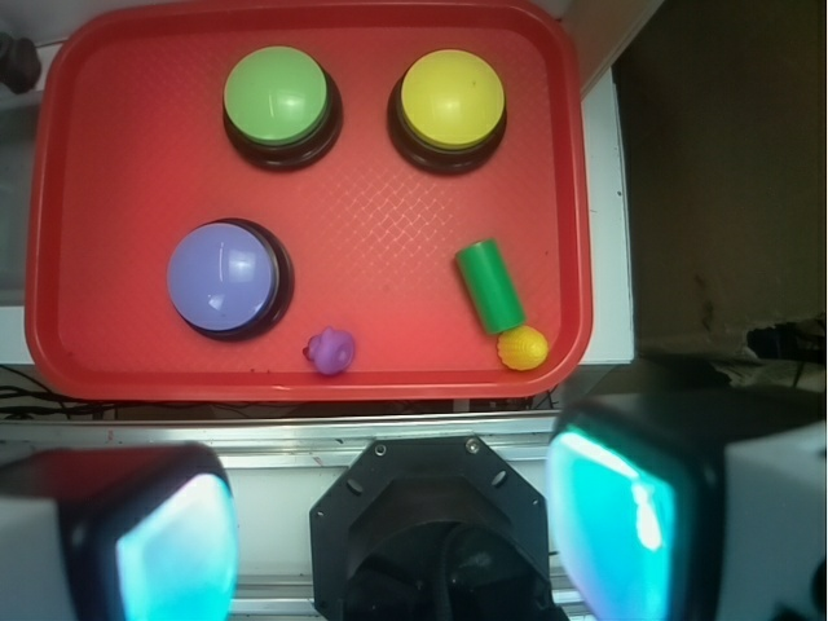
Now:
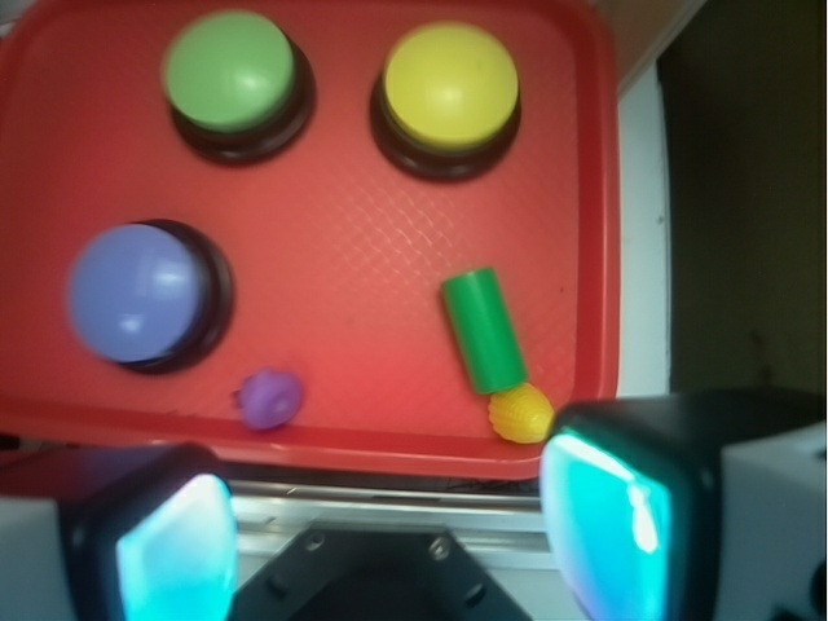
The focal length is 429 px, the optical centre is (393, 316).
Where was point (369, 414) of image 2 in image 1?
[407, 358]
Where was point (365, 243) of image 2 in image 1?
[393, 227]
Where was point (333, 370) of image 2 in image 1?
[376, 327]
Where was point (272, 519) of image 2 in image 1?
[343, 440]
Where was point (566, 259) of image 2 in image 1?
[548, 229]
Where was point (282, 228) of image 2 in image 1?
[326, 219]
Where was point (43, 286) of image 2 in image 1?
[129, 280]
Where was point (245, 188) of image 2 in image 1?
[293, 189]
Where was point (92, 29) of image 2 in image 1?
[141, 58]
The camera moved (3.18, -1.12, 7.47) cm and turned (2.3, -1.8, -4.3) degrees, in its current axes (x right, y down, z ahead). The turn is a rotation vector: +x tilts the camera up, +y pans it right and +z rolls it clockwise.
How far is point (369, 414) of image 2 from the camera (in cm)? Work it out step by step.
In image 1: (407, 358)
Lens distortion: small
Corrected for the turn = (407, 358) rotated by (-2.3, 1.8, 4.3) degrees = (417, 377)
Shift in x = 417 − 369 = 48 px
Pixels from centre = 417 − 393 = 24 px
Depth = (focal length × move right − pixels from centre × move ahead) ÷ shift = (429 × 3.18 − 24 × 7.47) ÷ 48 = (1364.22 − 179.28) ÷ 48 = 1184.94 ÷ 48 = 24.7 cm
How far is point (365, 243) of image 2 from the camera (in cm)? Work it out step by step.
In image 1: (393, 227)
Lens distortion: small
Corrected for the turn = (393, 227) rotated by (-2.3, 1.8, 4.3) degrees = (412, 246)
Shift in x = 412 − 365 = 47 px
Pixels from centre = 412 − 393 = 19 px
Depth = (focal length × move right − pixels from centre × move ahead) ÷ shift = (429 × 3.18 − 19 × 7.47) ÷ 47 = (1364.22 − 141.93) ÷ 47 = 1222.29 ÷ 47 = 26.0 cm
